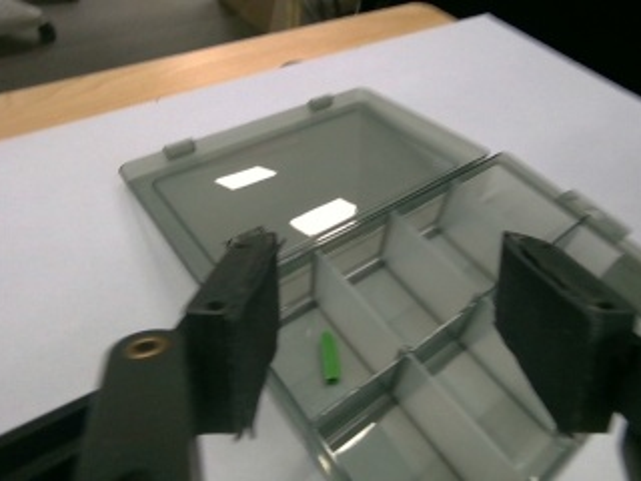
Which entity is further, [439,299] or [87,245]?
[87,245]

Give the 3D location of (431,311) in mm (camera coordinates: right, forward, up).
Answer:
(61, 233, -39)

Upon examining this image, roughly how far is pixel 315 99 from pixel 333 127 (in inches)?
1.22

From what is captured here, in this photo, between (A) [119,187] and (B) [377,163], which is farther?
(B) [377,163]

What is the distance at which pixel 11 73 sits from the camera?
1407 mm

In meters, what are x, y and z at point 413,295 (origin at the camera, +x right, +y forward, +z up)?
(0.052, 0.240, -0.031)

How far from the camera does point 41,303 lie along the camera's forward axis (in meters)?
0.23

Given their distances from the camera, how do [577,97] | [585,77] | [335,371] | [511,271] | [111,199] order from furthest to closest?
[585,77] > [577,97] > [111,199] > [335,371] > [511,271]

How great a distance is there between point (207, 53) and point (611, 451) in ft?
1.48

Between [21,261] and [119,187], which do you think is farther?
[119,187]

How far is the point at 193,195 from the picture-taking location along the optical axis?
10.65 inches

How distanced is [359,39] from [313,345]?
383 mm

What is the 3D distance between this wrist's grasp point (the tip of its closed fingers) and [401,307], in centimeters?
12.9

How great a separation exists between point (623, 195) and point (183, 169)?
0.32 metres

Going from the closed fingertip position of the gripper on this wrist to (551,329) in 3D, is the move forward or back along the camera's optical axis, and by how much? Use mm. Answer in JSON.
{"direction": "back", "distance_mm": 35}

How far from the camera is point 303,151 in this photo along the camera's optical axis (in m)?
0.31

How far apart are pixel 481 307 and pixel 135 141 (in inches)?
10.02

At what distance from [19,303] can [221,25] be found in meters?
1.75

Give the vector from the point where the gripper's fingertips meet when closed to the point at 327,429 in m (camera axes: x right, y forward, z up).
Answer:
(-0.013, 0.069, -0.072)

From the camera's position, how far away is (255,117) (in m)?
0.34

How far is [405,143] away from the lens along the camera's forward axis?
1.051 feet

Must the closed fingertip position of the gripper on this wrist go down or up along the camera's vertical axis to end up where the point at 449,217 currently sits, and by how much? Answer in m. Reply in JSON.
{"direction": "up", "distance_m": 0.022}

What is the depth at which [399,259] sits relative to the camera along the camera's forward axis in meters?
0.24

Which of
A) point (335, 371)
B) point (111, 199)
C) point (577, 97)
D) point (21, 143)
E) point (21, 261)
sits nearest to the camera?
point (335, 371)

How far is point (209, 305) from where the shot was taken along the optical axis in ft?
0.24

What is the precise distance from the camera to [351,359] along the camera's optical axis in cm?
21.4

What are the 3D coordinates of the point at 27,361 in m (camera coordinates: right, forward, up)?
(-0.133, 0.205, -0.055)
